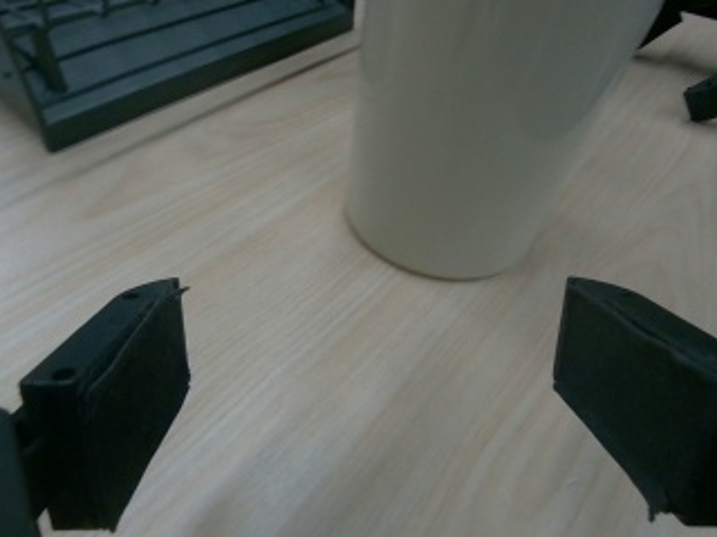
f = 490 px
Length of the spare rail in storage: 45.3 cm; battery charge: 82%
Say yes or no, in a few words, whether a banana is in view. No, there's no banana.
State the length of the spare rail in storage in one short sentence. The spare rail in storage is 45.3 cm long.
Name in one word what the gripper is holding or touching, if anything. Nothing
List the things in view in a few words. Pale cup-like container, dark rack, gripper jaws, wood-grain surface, dark objects at right
Looking at this photo, what's the depth of the spot at (128, 57)? (in cm) 23.5 centimetres.
